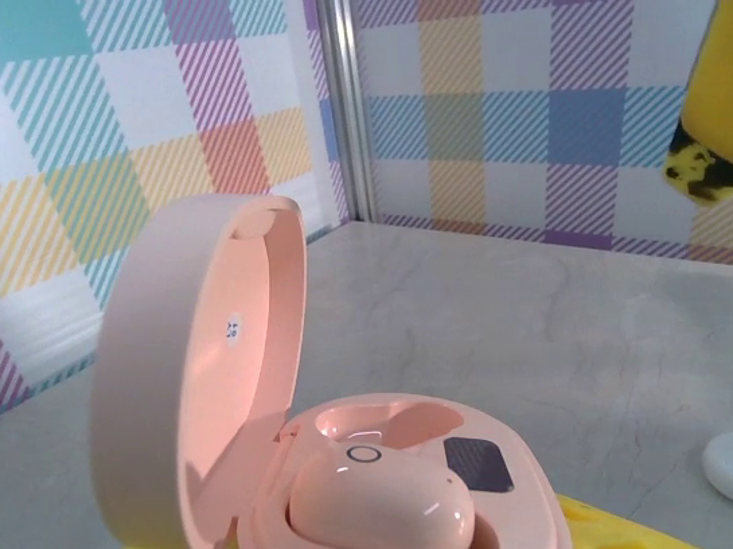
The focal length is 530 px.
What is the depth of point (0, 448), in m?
0.397
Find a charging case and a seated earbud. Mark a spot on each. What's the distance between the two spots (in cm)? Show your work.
Charging case: at (174, 382), depth ≈ 4.8 cm
Seated earbud: at (365, 498), depth ≈ 5.8 cm
Difference across the image ≈ 2.2 cm
Depth difference = 5.8 - 4.8 = 1.0 cm
Distance = √(difference across the image² + depth difference²) = √(2.2² + 1.0²) = 2.4 cm
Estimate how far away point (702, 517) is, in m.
0.282
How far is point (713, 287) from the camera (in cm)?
50.1
